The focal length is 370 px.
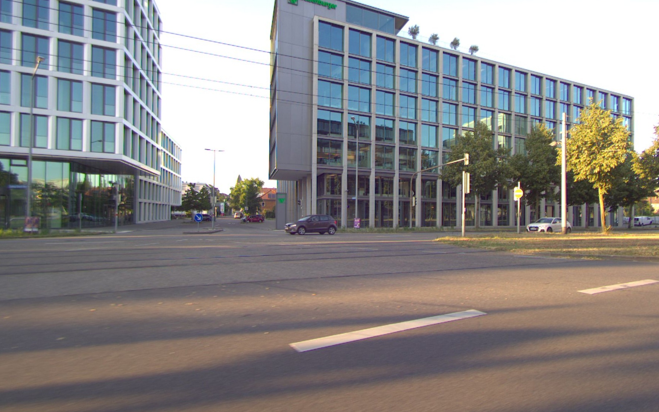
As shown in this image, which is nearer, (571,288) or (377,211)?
(571,288)

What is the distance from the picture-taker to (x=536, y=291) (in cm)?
675

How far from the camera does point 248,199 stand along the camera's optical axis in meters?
71.6

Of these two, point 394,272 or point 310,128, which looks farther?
point 310,128

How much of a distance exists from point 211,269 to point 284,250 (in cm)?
416

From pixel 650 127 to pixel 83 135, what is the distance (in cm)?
5380

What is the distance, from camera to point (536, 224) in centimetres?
3013

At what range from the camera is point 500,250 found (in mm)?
12970

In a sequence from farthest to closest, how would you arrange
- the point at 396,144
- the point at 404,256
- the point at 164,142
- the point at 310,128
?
the point at 164,142 > the point at 396,144 > the point at 310,128 > the point at 404,256

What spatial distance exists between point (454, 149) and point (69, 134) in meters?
37.9

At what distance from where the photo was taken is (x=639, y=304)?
5.88 meters

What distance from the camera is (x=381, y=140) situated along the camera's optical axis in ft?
160

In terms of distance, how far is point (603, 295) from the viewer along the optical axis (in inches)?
255

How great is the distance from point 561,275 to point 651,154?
37.8 meters

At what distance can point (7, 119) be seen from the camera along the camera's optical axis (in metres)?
32.0

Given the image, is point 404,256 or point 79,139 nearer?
point 404,256

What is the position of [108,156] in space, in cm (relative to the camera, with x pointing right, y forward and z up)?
(-2114, 3525, 456)

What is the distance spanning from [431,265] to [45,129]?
124ft

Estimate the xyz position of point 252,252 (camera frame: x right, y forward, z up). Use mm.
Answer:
(-2354, 11259, -1361)

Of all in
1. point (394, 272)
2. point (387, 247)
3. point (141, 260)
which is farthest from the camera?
point (387, 247)

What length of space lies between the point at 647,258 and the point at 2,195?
48546 millimetres

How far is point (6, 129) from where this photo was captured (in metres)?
32.0

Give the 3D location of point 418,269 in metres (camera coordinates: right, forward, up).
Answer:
(2.07, 8.65, -1.42)
